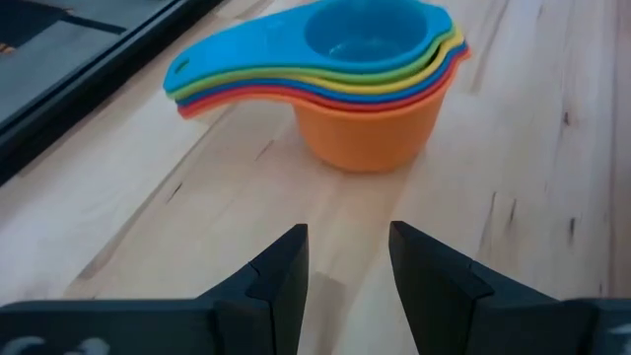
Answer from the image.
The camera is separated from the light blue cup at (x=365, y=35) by 0.165 meters.
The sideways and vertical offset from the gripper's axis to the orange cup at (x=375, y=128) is 0.015 meters right and 0.028 meters up.
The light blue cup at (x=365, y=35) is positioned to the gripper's right.
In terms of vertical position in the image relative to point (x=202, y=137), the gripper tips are further down.
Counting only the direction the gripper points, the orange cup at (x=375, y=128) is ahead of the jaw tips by 0.045 meters.
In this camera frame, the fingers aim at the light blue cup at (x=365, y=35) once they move up.
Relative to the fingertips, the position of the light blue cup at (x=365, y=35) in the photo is higher.
